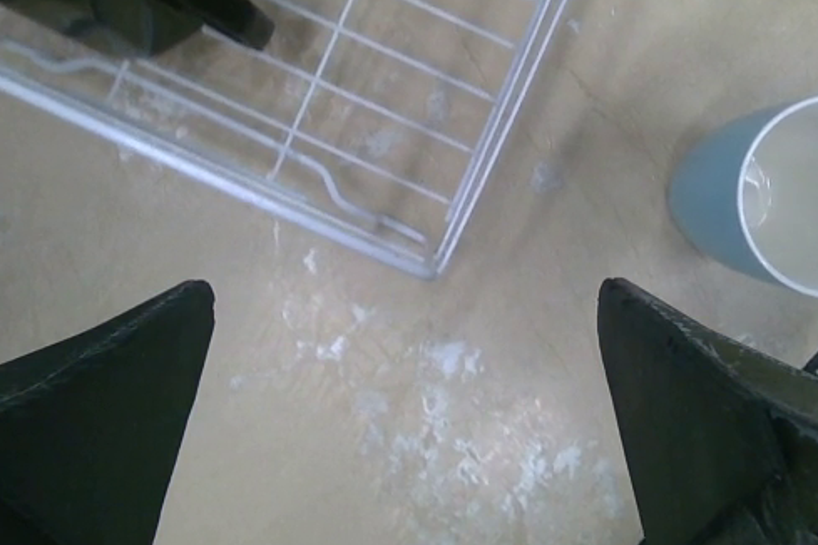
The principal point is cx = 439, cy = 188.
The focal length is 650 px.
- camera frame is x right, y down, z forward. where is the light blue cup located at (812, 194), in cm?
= (19.5, 0.4, 33.8)
